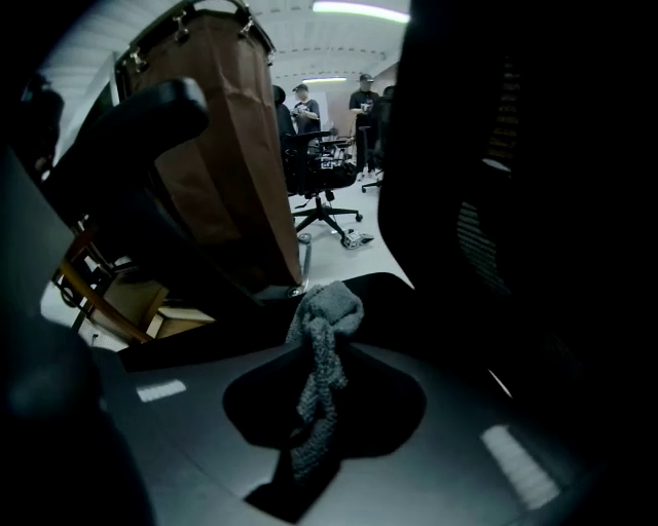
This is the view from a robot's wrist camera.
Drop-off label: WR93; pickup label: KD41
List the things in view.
I can see a grey cloth, a brown fabric bag on a frame, office chairs, people and ceiling lights.

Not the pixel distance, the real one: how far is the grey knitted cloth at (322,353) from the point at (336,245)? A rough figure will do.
approximately 1050 millimeters

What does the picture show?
It shows a wide-angle view of a grey cloth near a gripper, with a brown fabric bag, office chairs and people in a room behind.

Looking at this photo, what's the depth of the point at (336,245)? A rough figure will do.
approximately 1121 millimeters

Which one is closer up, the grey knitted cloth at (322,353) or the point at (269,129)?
the grey knitted cloth at (322,353)

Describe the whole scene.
A gripper at the bottom of the view is by a grey, textured cloth, with dark chair-like shapes close around it. A tall brown fabric hamper or bag hangs on a frame to the left. In the bright room behind, there are office chairs and people standing, some wearing caps.

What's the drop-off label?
The drop-off label is WR93.

